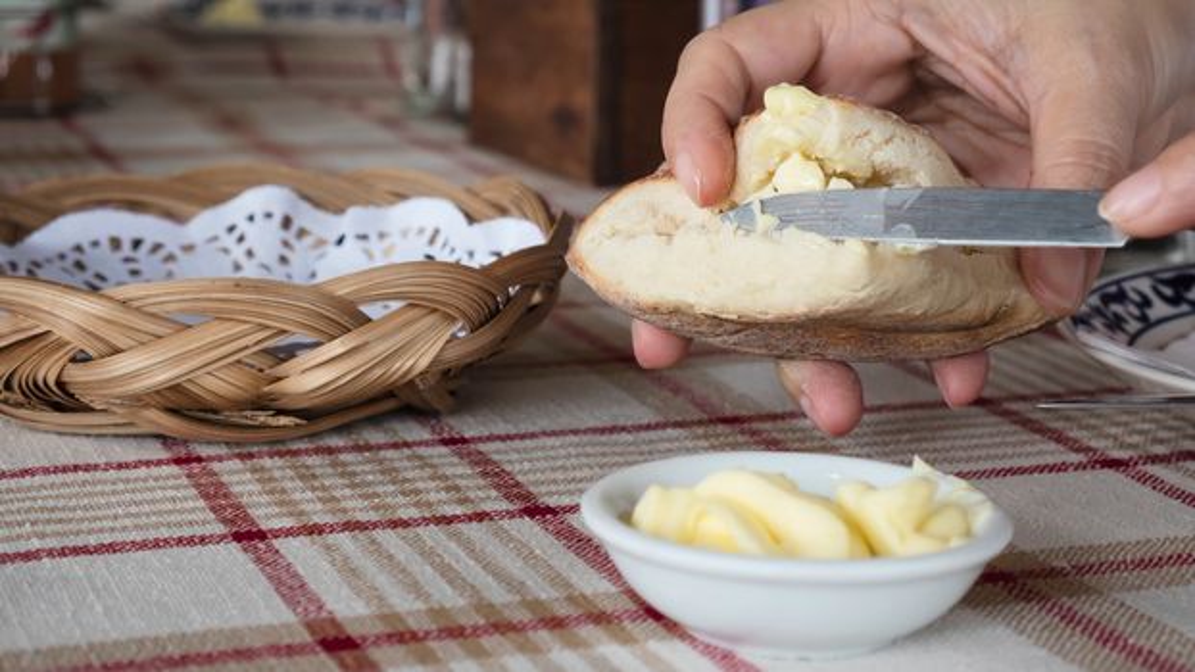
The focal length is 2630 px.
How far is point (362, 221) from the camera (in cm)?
80.9
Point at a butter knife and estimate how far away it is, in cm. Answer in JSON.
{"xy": [942, 217], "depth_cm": 59.5}
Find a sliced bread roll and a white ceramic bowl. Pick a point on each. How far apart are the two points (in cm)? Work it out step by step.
Sliced bread roll: pixel (796, 264), depth ≈ 61.1 cm
White ceramic bowl: pixel (784, 584), depth ≈ 52.8 cm
Gap in the image plane ≈ 6.7 cm
Depth gap = 61.1 - 52.8 = 8.3 cm
Total distance = √(gap in the image plane² + depth gap²) = √(6.7² + 8.3²) = 10.7 cm
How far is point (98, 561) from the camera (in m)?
0.603
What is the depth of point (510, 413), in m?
0.729
